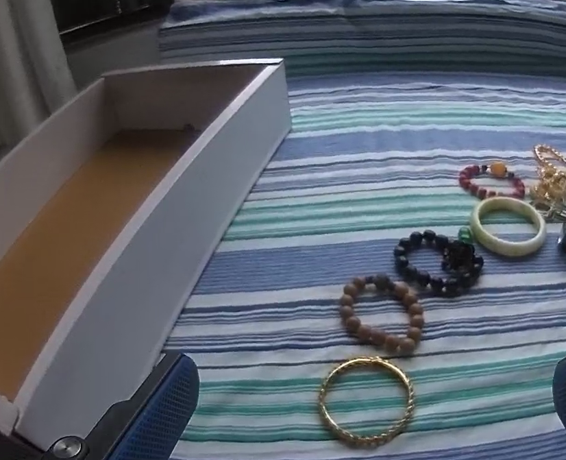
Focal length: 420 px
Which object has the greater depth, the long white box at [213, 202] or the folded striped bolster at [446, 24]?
the folded striped bolster
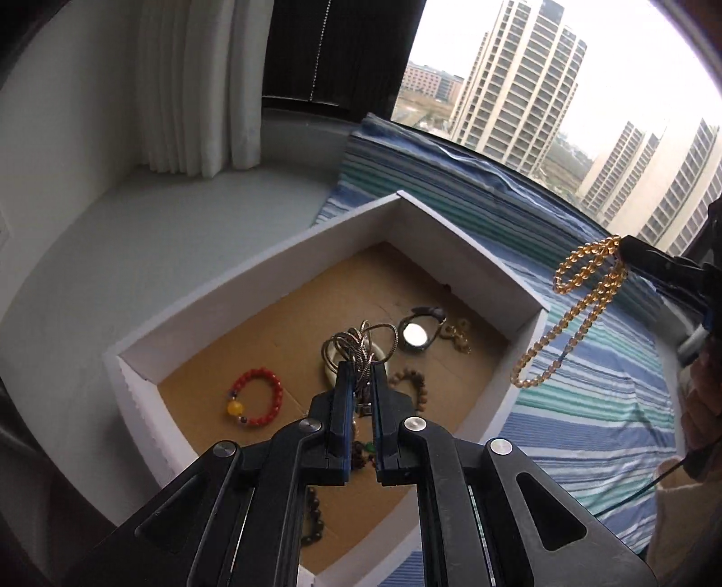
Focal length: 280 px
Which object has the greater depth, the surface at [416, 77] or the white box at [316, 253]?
the surface at [416, 77]
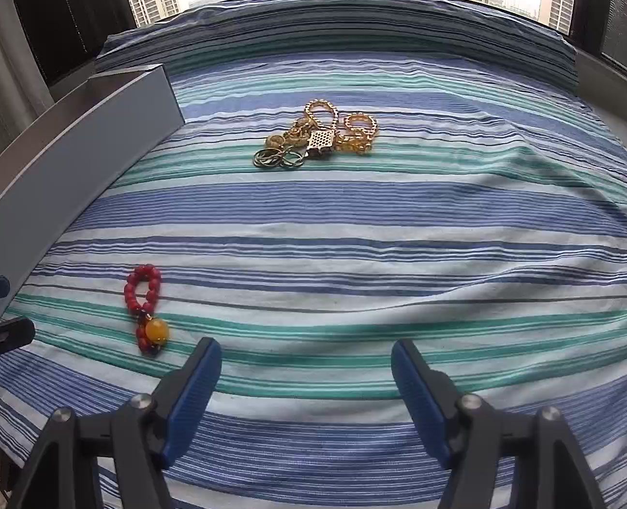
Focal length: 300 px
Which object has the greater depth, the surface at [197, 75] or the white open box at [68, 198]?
the surface at [197, 75]
